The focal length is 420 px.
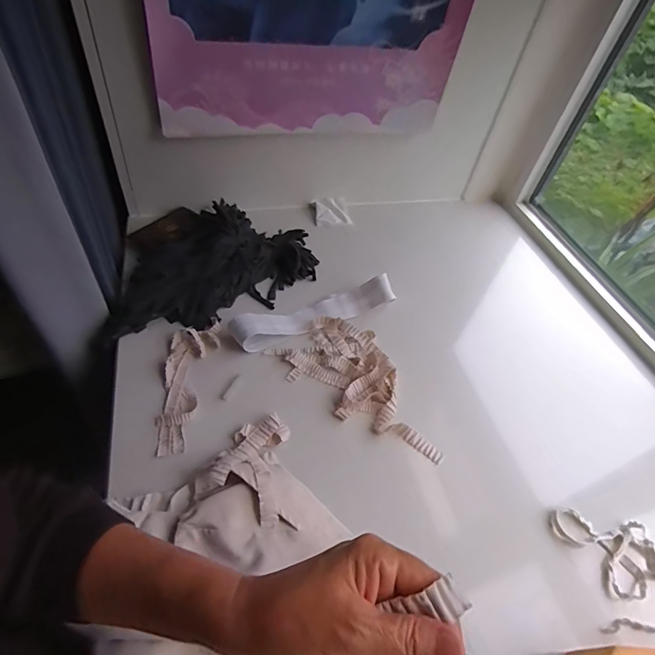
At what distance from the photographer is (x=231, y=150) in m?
0.768

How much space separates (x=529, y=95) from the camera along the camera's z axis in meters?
0.873

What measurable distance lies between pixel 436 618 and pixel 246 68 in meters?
0.754

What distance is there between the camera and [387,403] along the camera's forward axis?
0.621 meters

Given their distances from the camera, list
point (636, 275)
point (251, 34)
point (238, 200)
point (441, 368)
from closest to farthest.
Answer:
point (251, 34)
point (238, 200)
point (441, 368)
point (636, 275)

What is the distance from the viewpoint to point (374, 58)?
28.05 inches

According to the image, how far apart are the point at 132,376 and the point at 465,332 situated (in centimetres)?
109.0

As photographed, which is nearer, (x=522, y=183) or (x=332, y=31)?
(x=332, y=31)

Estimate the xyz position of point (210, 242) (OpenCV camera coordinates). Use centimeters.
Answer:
(-20.5, -14.9, 72.3)

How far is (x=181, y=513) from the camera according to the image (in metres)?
0.481

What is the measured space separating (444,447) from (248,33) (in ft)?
4.315

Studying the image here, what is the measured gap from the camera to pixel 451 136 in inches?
34.45

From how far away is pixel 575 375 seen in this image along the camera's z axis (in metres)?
1.282

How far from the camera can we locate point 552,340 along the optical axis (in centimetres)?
129.9

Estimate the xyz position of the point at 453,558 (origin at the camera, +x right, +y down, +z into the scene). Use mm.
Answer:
(413, 759, 1420)

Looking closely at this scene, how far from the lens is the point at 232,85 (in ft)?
2.277

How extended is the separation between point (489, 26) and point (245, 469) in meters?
0.813

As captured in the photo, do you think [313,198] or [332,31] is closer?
[332,31]

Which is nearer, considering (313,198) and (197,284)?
(197,284)

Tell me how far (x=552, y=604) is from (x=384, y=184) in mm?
1221

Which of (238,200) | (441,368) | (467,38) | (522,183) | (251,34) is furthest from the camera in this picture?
(441,368)

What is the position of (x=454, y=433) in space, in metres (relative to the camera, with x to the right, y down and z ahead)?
(0.433, 0.363, 1.467)

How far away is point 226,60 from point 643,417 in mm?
1342
